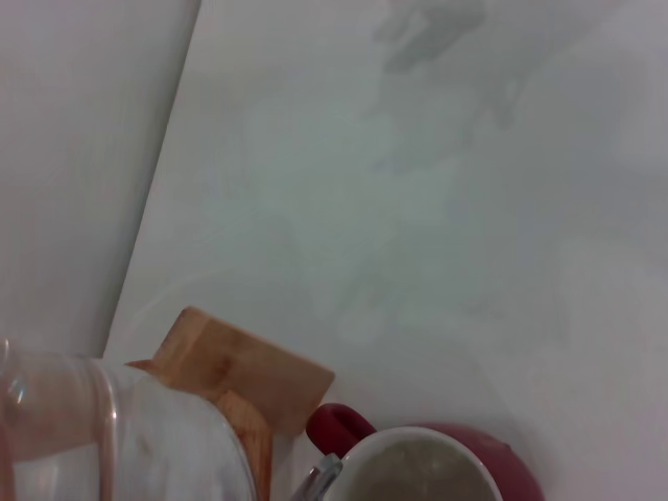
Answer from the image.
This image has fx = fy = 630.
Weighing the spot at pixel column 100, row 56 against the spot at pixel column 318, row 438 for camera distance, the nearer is the spot at pixel column 318, row 438.
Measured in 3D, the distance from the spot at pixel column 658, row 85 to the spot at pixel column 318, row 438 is 10 in.
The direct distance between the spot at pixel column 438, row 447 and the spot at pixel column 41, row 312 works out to 10 in.
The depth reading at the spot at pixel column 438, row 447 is 10 in.
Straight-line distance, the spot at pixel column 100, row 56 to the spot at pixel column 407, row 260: 10 in.
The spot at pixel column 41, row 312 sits 16 in from the camera.
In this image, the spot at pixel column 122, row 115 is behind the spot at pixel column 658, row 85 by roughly 4 in.
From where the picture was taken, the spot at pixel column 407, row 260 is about 14 in away.
